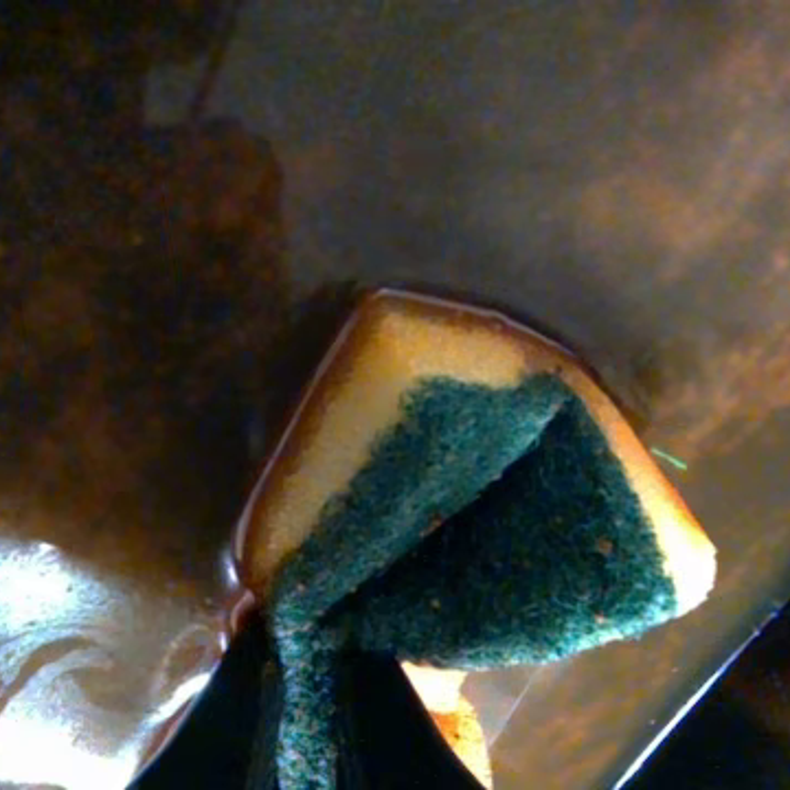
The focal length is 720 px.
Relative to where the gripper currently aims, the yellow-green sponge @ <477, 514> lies 1 inch to the right and 1 inch up.
